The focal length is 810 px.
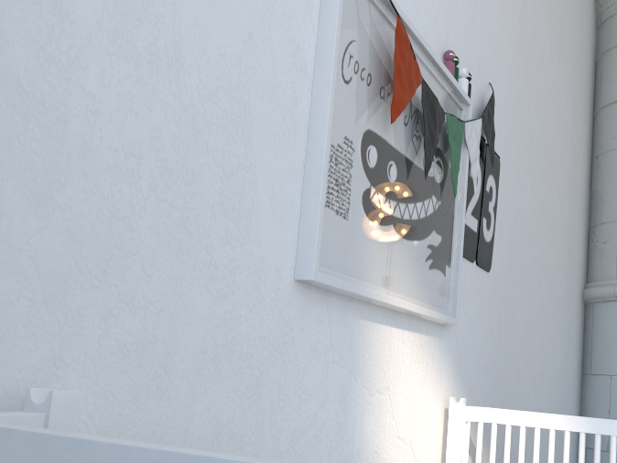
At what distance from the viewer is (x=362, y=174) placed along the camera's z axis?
48.5 inches

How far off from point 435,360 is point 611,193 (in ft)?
7.21

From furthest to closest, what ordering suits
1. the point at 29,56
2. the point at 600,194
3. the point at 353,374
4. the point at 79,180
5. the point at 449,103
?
the point at 600,194 > the point at 449,103 > the point at 353,374 > the point at 79,180 > the point at 29,56

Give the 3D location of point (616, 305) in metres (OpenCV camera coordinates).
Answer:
(1.31, 0.31, 3.38)

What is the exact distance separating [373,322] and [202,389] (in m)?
0.50

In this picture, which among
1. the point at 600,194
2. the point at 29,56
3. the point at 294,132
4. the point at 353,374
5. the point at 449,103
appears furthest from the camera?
the point at 600,194

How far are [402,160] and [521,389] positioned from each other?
4.20ft

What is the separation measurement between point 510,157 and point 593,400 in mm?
1644

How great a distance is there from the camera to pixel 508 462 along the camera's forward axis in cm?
170

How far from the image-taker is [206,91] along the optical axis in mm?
897

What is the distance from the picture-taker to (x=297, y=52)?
3.57 ft

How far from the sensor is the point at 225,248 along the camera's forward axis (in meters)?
0.93

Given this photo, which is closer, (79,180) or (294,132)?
(79,180)

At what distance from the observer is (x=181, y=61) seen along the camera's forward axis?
33.7 inches

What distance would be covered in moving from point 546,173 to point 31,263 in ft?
7.59

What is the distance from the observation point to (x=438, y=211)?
1.57 metres

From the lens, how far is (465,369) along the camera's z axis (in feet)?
6.07

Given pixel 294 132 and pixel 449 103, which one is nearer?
pixel 294 132

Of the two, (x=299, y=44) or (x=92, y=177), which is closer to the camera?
(x=92, y=177)

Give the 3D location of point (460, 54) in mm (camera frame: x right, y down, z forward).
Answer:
(337, -391, 1785)

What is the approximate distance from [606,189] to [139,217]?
3.13m

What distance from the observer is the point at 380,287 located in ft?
4.27

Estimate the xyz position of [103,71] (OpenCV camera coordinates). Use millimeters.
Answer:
(-185, -145, 750)
